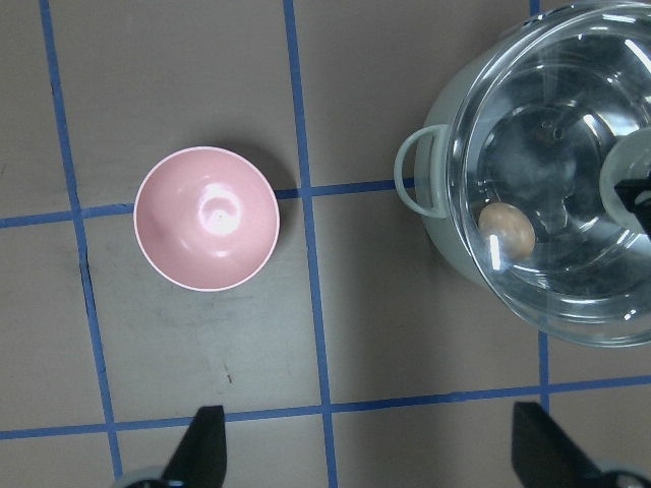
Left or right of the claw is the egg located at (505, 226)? Right.
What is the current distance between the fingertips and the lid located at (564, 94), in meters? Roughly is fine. 0.38 m.
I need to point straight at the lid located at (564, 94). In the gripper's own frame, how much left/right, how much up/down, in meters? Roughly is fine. Right 0.20 m, then up 0.17 m.
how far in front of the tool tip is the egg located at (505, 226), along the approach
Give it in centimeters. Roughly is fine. 26 cm.
